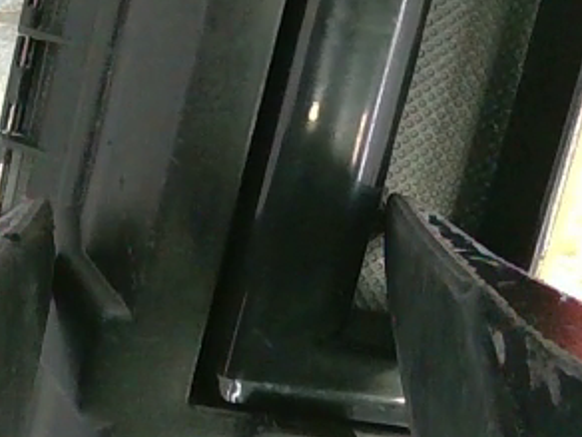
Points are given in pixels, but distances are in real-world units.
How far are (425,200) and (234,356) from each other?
4.9 centimetres

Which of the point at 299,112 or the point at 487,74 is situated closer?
the point at 299,112

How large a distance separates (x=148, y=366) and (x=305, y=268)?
0.033 m

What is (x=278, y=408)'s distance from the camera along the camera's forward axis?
0.486ft

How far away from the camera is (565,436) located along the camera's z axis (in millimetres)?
75

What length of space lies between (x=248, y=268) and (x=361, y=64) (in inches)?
1.62

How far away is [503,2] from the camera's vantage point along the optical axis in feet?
0.503

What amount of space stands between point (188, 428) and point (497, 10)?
98 mm

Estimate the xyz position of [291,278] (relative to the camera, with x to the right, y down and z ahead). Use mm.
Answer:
(0, 10, 143)

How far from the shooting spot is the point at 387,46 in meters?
0.137

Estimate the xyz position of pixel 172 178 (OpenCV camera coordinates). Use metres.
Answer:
(-0.020, -0.007, 0.133)

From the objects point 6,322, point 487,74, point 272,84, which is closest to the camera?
point 6,322

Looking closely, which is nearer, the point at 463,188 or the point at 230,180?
the point at 230,180

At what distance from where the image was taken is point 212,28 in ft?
0.422

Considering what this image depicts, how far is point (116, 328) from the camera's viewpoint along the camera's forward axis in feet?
0.450

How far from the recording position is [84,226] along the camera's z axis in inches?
6.07

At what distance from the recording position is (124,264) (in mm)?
140

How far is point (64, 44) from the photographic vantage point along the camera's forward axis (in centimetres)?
17.7

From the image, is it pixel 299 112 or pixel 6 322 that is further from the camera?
pixel 299 112

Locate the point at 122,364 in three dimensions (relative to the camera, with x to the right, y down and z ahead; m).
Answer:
(-0.030, 0.025, 0.138)

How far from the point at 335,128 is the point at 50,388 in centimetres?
7.4

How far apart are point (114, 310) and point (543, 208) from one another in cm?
8.2

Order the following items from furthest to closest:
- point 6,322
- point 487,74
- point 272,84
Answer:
point 487,74
point 272,84
point 6,322
